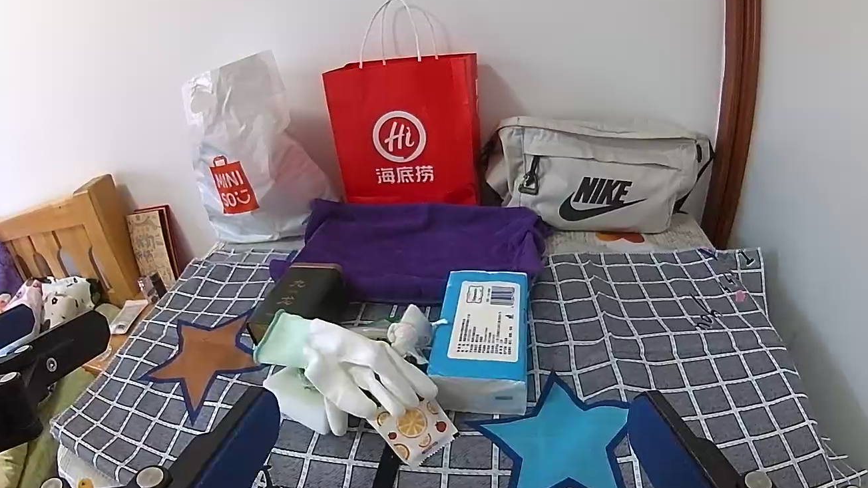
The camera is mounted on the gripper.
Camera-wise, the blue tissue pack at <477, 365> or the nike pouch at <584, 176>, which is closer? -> the blue tissue pack
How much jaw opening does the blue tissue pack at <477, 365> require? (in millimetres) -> 91 mm
